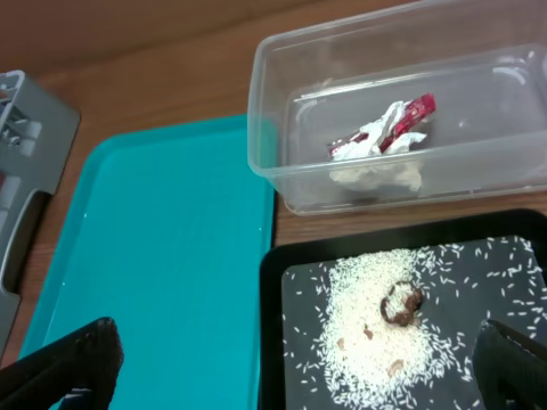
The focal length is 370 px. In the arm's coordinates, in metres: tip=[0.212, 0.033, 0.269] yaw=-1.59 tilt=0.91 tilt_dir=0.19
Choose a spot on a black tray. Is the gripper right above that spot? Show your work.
Black tray: pixel (522, 222)
Spot straight below the gripper: (373, 372)
Error right in the picture ≈ 0.149 m
Error up in the picture ≈ 0.128 m
Picture right, in the arm's axes = (cos(yaw), sin(yaw)) = (cos(-1.59), sin(-1.59)) = (-0.019, -1.000)
Picture up, in the arm's axes = (-sin(yaw), cos(yaw)) = (1.000, -0.019)
Move = error right × picture right + error up × picture up = 0.149 × (-0.019, -1.000) + 0.128 × (1.000, -0.019) = (0.125, -0.151) m
Goal = tip + move = (0.212, 0.033) + (0.125, -0.151) = (0.337, -0.118) m
Length of the move = √(0.125² + (-0.151)²) = 0.196 m
Lined up (within 0.02 m)? 0.196 ≥ 0.02, so no
